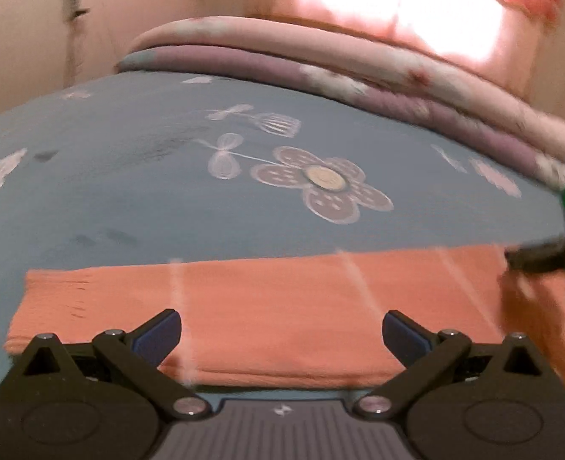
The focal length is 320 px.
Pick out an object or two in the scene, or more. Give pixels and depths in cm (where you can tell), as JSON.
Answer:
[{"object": "plain wall", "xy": [2, 58]}, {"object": "orange cloth", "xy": [286, 313], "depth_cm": 20.9}]

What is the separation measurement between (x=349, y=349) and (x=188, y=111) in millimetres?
491

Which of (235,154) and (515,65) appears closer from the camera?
(235,154)

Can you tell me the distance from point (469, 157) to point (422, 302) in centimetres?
59.8

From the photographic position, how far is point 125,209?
276mm

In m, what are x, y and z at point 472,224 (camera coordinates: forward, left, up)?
(0.381, -0.264, 0.009)

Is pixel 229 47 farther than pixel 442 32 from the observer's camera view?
No

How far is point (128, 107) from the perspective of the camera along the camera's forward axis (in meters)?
0.519

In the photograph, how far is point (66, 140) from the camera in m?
0.382

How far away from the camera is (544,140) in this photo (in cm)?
65.4

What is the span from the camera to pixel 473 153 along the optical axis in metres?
0.717

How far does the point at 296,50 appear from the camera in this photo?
775 mm

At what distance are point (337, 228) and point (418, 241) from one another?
0.094 m

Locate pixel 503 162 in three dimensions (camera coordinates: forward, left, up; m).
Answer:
(0.714, -0.622, 0.194)

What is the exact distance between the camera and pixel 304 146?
468mm

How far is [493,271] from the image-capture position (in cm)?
28.7

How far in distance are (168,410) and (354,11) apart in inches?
93.68

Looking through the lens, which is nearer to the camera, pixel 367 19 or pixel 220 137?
pixel 220 137
